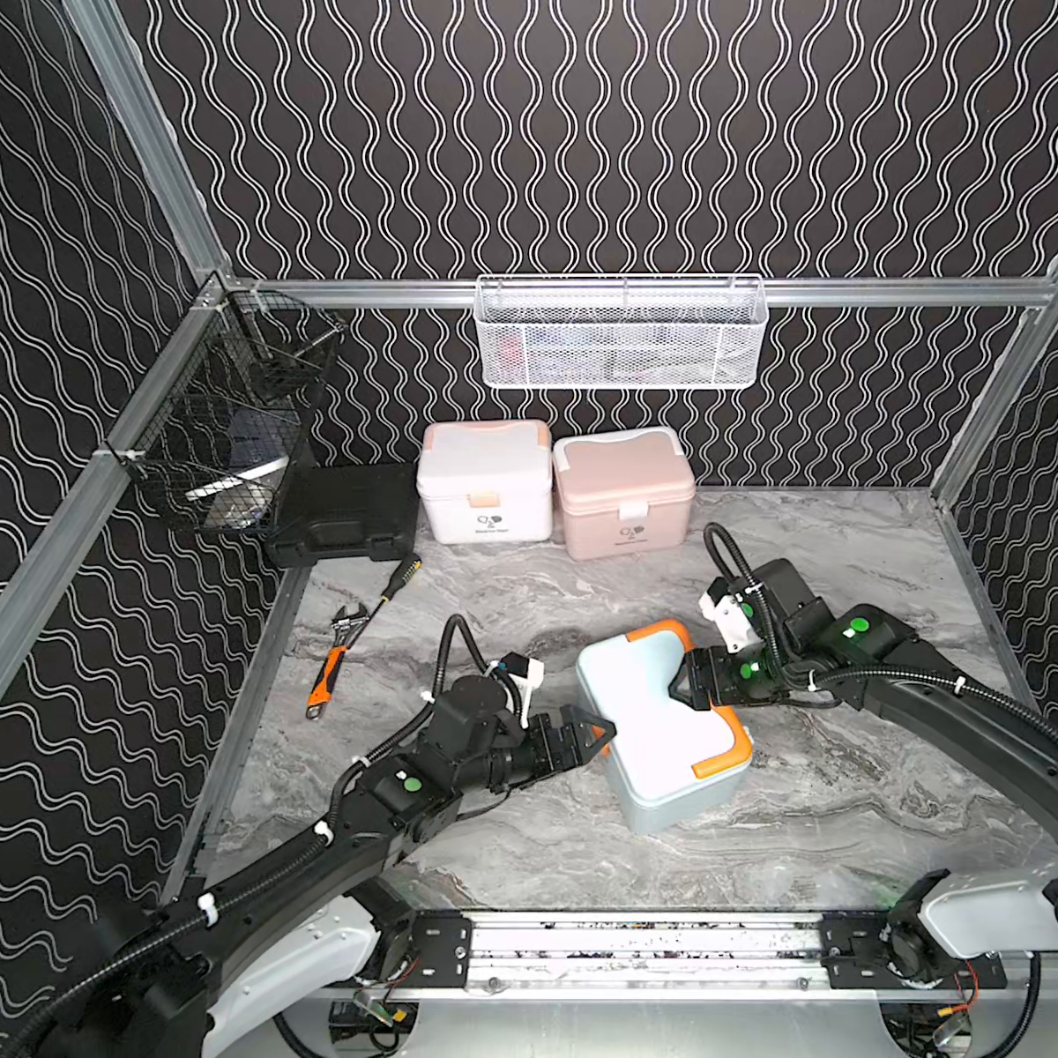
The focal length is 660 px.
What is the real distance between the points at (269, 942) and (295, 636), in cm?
62.1
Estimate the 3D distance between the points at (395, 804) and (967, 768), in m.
0.506
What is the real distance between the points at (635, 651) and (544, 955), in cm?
36.9
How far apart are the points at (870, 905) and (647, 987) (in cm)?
28.7
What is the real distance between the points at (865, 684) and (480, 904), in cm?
54.5
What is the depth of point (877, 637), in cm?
56.1
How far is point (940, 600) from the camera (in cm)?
107.6
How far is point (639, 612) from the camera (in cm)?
106.8
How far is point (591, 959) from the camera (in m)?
0.766
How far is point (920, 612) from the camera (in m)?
1.062
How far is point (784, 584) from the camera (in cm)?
62.4
